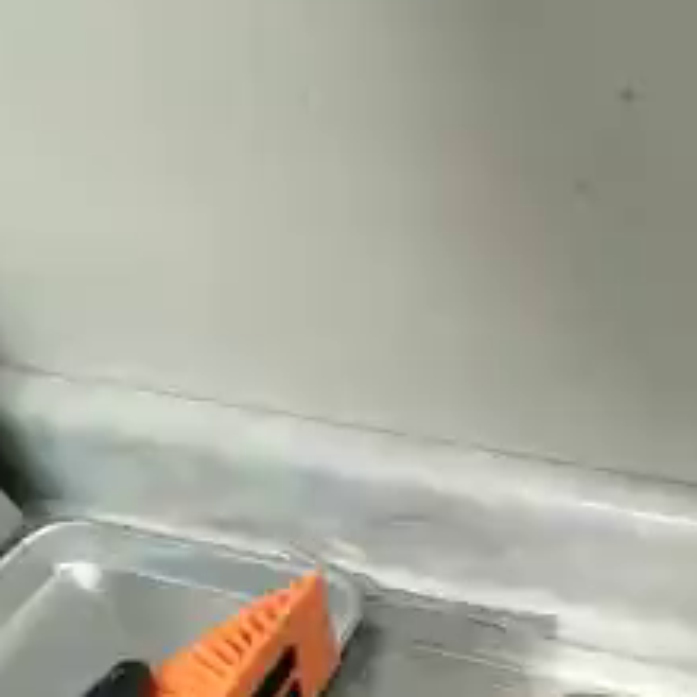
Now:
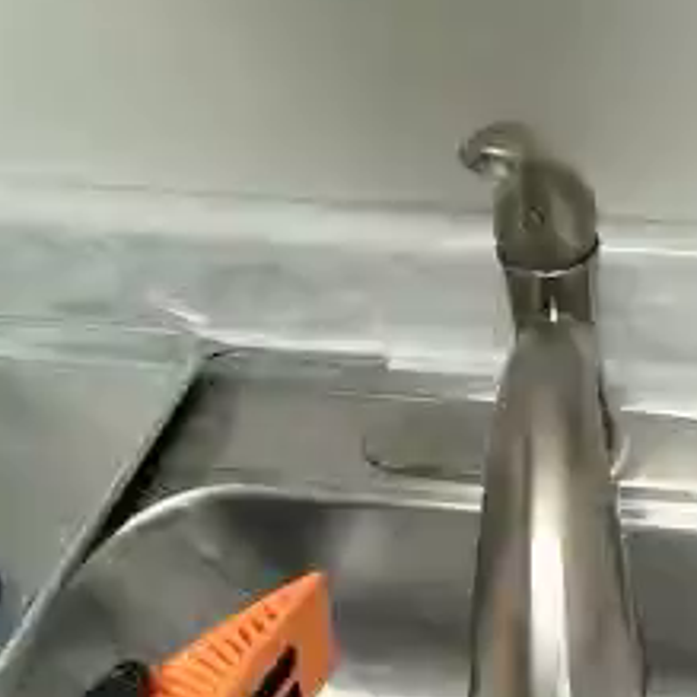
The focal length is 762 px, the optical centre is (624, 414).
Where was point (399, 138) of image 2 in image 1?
[623, 409]
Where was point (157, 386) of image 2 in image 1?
hidden
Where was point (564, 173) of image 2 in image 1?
out of view
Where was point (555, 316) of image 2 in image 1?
out of view
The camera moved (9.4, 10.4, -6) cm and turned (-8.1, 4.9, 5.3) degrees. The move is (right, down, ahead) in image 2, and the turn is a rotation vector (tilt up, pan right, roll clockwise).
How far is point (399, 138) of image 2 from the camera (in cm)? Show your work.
Match in image 1: (623, 409)
Lens distortion: small
Corrected for the turn = (623, 409) rotated by (8.1, -4.9, -5.3) degrees = (552, 303)
Shift in y = 303 - 138 = 165 px
Pixels from centre = 303 - 414 = -111 px
Depth = (focal length · move down - pixels from centre · move ahead) / shift = (762 · 10.4 - (-111) · (-6)) / 165 = (7924.8 - 666) / 165 = 7258.8 / 165 = 44.0 cm
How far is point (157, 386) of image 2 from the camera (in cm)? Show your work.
Match in image 1: hidden, so can't triangulate
Depth ≈ 50.0 cm
